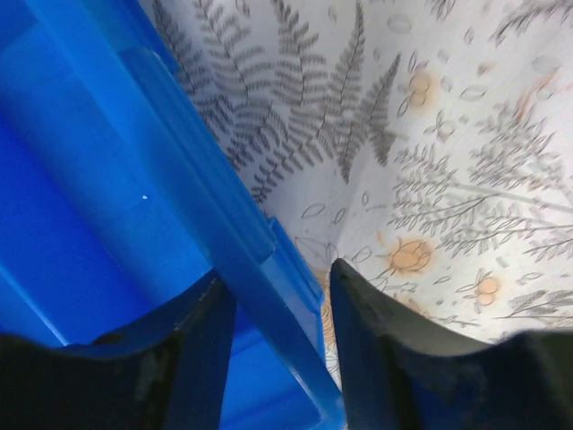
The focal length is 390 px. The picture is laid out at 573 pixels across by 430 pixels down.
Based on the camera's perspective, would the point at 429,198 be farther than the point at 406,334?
Yes

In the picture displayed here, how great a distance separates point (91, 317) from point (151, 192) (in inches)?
2.66

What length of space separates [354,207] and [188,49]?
0.107m

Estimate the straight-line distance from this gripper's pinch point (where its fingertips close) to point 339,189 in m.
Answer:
0.060

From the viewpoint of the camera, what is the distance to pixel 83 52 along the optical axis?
0.287 ft

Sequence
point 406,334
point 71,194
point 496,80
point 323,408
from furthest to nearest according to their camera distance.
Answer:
1. point 71,194
2. point 496,80
3. point 323,408
4. point 406,334

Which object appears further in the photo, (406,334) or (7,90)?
(7,90)

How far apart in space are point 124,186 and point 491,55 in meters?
0.180

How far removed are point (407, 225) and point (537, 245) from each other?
67 millimetres

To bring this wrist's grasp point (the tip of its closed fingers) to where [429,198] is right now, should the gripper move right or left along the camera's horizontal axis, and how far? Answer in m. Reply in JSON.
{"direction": "right", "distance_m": 0.071}

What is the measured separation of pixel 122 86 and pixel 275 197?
11.0 cm

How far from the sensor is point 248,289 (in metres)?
0.110

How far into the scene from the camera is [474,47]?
17.0 centimetres

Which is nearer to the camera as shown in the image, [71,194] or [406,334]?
[406,334]

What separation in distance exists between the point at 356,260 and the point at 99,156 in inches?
5.41

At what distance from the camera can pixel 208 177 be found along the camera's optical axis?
0.338 feet

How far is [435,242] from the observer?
0.644 ft

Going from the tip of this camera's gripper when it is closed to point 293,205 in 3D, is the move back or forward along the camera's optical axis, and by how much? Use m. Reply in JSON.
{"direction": "forward", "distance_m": 0.045}

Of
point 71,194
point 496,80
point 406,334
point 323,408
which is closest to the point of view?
point 406,334

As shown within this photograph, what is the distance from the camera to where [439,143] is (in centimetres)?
18.2

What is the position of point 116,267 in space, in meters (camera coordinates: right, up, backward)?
(-0.089, -0.027, -0.201)

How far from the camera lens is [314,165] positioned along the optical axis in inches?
7.40

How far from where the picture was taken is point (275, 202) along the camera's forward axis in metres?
0.194

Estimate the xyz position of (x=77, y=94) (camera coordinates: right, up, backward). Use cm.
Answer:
(-9.6, 5.5, -17.7)

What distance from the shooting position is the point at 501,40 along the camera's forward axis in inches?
6.63

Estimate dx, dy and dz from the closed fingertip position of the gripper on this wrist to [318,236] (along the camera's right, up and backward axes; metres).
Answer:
(0.018, 0.009, -0.049)

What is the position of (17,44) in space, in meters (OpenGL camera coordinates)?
(-0.120, 0.076, -0.171)
